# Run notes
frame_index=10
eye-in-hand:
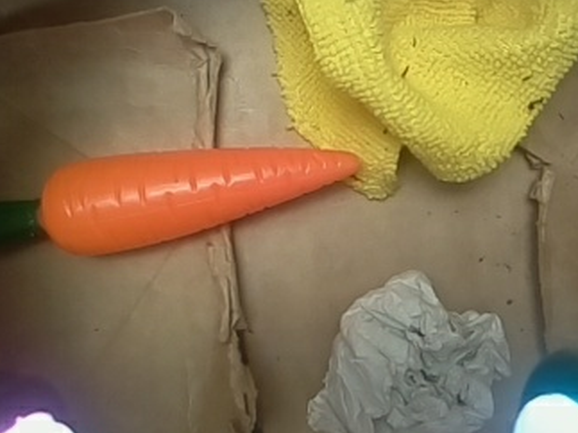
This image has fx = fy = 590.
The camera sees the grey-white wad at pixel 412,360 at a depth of 16.2 centimeters.
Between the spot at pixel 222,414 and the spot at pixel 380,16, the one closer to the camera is the spot at pixel 380,16.
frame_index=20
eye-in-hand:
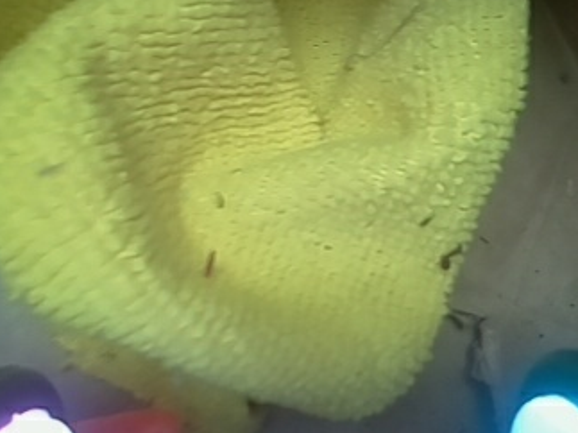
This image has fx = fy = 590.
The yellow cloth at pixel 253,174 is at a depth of 8.8 centimeters.
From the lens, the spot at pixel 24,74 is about 6.9 centimeters away.
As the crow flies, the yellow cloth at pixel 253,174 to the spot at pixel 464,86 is 3.3 centimeters.
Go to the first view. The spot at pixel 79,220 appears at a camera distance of 16.3 centimeters.
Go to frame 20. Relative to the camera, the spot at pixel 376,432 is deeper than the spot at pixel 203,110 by 2.7 centimeters.
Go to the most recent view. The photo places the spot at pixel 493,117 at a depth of 8.3 centimeters.
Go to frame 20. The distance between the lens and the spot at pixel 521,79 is 8.3 centimeters.
